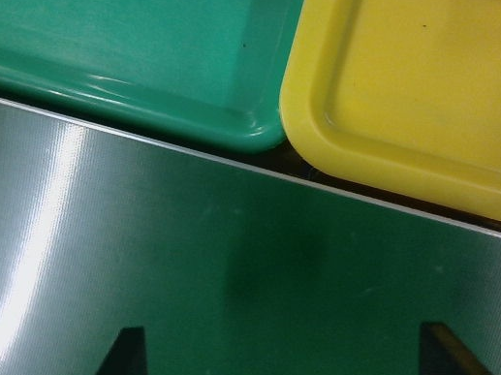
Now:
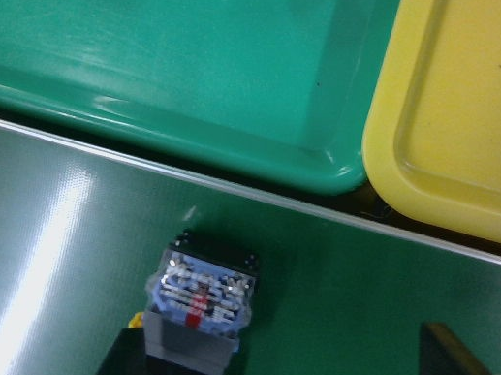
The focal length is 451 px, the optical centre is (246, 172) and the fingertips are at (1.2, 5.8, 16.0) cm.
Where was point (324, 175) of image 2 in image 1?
[244, 133]
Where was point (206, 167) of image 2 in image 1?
[140, 128]
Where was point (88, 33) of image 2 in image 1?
out of view
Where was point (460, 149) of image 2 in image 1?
[385, 110]
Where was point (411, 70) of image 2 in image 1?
[326, 25]
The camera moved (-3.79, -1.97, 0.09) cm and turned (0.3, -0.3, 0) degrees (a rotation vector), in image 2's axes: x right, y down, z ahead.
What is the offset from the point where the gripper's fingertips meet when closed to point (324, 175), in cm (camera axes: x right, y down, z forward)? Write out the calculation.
Same point in image 1: (244, 133)
Lens distortion: small
With the camera's turn undone = (244, 133) rotated by (-0.3, 0.3, 0) degrees = (246, 135)
Parallax in x = 246 - 324 = -78 px
Pixels from centre = 246 - 246 = 0 px
Depth = (focal length * move right - pixels from centre * move ahead) / parallax = (451 * (-3.79) - 0 * 0.09) / (-78) = (-1709.29 - 0) / (-78) = -1709.29 / (-78) = 21.9 cm
Right of the camera = (x - centre x) * depth / focal length = (324 - 246) * 21.9 / 451 = 3.8 cm
Down from the camera = (y - centre y) * depth / focal length = (175 - 172) * 21.9 / 451 = 0.1 cm
From the fingertips = (right, down, depth) - fingertips = (3.8, 0.1, 21.9) - (1.2, 5.8, 16.0) = (2.6, -5.7, 5.9) cm
If I closed now, would that point be between the fingertips? no
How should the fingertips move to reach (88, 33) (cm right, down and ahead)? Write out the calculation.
Same point in image 1: out of view, so can't triangulate
Depth: about 24.6 cm
Right of the camera = (x - centre x) * depth / focal length = (88 - 246) * 24.6 / 451 = -8.6 cm
Down from the camera = (y - centre y) * depth / focal length = (33 - 172) * 24.6 / 451 = -7.6 cm
From the fingertips = (right, down, depth) - fingertips = (-8.6, -7.6, 24.6) - (1.2, 5.8, 16.0) = (-9.8, -13.4, 8.6) cm
If I closed now, would that point be between the fingertips? no
